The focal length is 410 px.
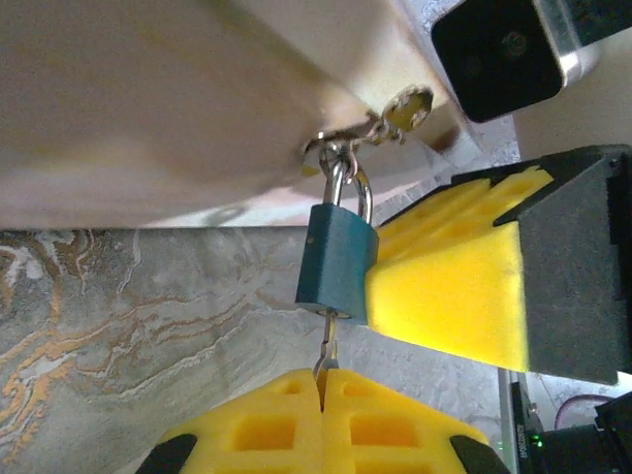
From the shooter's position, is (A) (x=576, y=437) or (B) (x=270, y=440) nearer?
(B) (x=270, y=440)

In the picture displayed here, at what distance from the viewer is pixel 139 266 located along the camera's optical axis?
0.114 meters

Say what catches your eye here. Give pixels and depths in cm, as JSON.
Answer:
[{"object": "padlock", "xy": [335, 267], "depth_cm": 9.1}, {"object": "table", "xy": [104, 314], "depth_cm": 10.0}]

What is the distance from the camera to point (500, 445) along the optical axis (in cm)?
33.8

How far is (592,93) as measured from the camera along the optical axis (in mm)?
136

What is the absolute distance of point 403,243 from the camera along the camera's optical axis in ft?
0.364

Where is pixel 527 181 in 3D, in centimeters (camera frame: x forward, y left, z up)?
(11.1, -5.8, 1.5)

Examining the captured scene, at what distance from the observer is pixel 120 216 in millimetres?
102

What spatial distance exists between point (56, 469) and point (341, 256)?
0.072 metres

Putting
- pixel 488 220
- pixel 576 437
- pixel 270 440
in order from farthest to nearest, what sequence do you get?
pixel 576 437 > pixel 488 220 > pixel 270 440

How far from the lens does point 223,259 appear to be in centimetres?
14.4

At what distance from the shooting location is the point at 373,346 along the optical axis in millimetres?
214

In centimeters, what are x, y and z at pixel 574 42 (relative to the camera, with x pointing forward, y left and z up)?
(12.3, -7.9, 6.0)

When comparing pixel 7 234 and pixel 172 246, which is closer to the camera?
pixel 7 234

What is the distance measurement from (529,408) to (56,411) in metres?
0.489

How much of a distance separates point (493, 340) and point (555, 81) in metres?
0.092

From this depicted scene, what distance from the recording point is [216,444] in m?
0.061

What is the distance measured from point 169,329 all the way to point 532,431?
41.8cm
